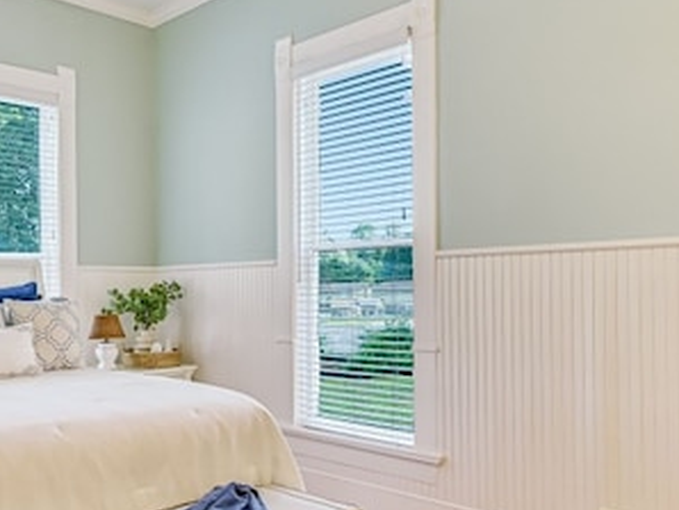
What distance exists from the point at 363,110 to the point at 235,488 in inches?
87.4

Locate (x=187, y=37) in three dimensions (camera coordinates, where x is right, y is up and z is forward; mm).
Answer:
(-1058, 1484, 4768)

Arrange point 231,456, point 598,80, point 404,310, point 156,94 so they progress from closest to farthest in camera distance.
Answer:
1. point 231,456
2. point 598,80
3. point 404,310
4. point 156,94

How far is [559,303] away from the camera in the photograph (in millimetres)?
3120

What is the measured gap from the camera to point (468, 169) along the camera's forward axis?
3414mm

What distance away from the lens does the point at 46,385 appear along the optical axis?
2.83m

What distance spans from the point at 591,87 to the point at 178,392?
6.83ft

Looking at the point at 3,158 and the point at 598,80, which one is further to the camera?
the point at 3,158

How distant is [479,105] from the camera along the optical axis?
340cm

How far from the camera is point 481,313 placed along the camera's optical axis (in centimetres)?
333

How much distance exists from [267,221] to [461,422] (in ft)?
5.41

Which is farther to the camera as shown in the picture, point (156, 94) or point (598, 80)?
point (156, 94)

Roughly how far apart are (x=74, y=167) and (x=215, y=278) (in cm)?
119

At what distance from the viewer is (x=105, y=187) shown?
15.2ft

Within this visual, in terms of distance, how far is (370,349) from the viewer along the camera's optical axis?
3763mm

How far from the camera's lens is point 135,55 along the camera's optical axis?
193 inches

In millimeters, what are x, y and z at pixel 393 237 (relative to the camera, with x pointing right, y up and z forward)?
(248, 80, 3697)

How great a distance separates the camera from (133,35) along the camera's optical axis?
192 inches

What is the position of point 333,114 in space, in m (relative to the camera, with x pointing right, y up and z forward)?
(-0.06, 0.77, 3.98)

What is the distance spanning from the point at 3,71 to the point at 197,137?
4.23 feet

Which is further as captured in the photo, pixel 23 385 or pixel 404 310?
pixel 404 310

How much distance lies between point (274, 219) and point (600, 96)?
1.85m

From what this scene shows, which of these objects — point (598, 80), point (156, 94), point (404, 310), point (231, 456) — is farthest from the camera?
point (156, 94)
